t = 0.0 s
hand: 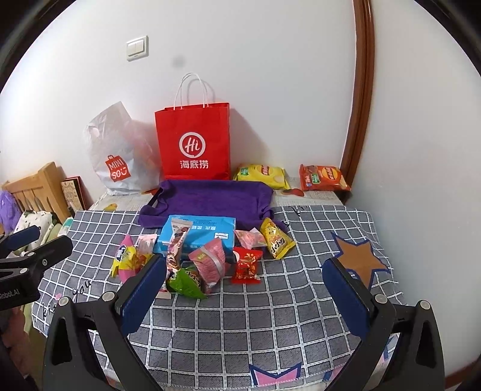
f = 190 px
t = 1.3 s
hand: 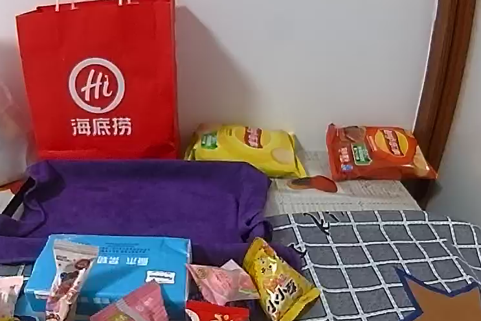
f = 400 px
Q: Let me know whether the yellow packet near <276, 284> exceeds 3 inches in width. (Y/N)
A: N
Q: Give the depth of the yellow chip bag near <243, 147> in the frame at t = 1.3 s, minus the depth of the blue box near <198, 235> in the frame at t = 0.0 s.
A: 10.6 inches
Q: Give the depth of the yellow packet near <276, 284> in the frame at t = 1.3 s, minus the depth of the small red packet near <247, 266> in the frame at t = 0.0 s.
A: 2.1 inches
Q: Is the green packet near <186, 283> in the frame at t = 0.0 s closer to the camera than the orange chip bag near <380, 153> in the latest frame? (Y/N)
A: Y
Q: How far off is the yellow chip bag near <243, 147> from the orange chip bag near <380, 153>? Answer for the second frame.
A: 9.3 inches
